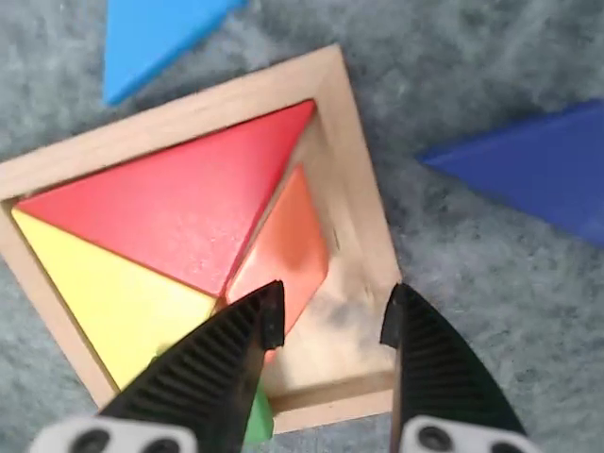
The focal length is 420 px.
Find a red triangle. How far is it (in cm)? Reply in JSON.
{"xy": [179, 209], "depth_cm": 12.8}
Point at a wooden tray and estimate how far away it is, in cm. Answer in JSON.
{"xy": [332, 373], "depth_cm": 15.7}
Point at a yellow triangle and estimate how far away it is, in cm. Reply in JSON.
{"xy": [130, 310], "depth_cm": 14.2}
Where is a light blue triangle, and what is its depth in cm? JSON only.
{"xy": [149, 32], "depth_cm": 11.0}
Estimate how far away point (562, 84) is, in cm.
11.6
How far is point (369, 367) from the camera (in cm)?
15.5
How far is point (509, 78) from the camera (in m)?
0.116
